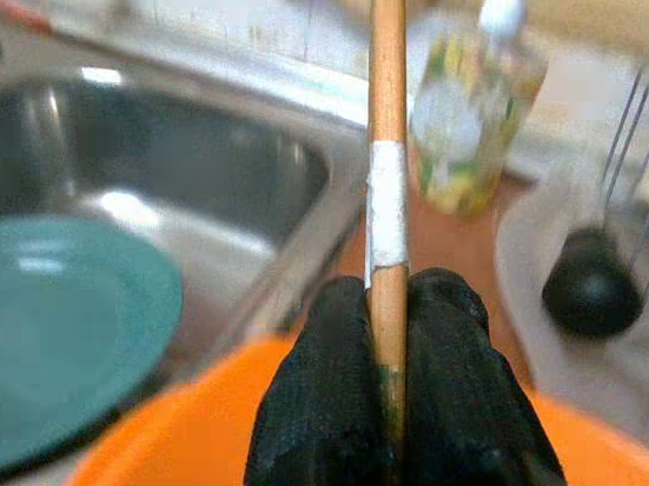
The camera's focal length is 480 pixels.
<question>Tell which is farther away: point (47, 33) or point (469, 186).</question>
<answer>point (47, 33)</answer>
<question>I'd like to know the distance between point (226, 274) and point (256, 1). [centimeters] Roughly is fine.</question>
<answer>28</answer>
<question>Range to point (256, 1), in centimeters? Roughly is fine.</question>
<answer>49</answer>
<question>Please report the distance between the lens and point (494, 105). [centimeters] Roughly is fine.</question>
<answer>31</answer>
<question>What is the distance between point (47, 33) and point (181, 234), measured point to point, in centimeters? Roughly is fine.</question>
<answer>29</answer>
